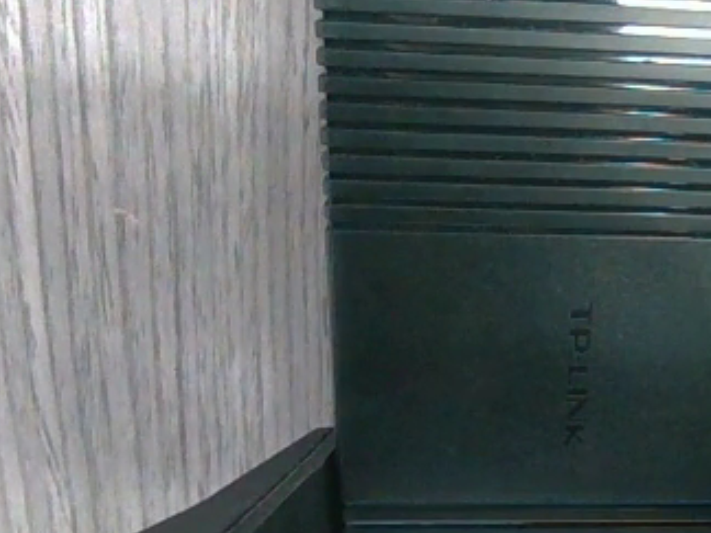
Operator: From the camera's point of view, is the spot at pixel 595,514 more than 5 centimeters away?
Robot: yes
Operator: The spot at pixel 450,187 vs the spot at pixel 95,369: is the first one nearer the camera?
Robot: yes
Operator: Depth of the spot at pixel 29,233 minus depth of the spot at pixel 595,36?
Robot: ~4.5 centimeters
Operator: Please report the distance between the lens and the spot at pixel 328,450.
Robot: ~13.1 centimeters
Operator: Next, the distance between the spot at pixel 595,36 and the spot at pixel 450,187.
Robot: ~2.4 centimeters
